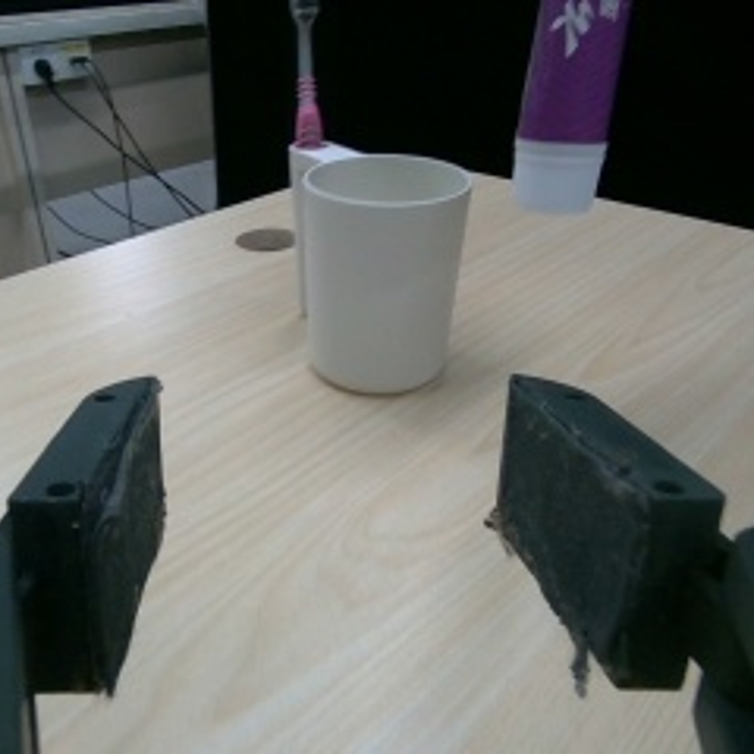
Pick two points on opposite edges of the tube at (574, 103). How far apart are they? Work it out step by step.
True span ~ 2.9 cm
Edge pixels: (522, 95), (611, 110)
Span in the image = sqrt((611 - 522)**2 + (110 - 95)**2) = 90 px
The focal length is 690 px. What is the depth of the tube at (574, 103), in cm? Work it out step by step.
Depth = focal length * true span / span in the image = 690 * 2.9 / 90 = 22.2 cm
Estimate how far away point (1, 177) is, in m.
1.524
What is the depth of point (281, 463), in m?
0.290
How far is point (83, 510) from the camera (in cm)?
7.0
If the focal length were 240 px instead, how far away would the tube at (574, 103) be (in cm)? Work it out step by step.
Depth = focal length * true span / span in the image = 240 * 2.9 / 90 = 7.7 cm
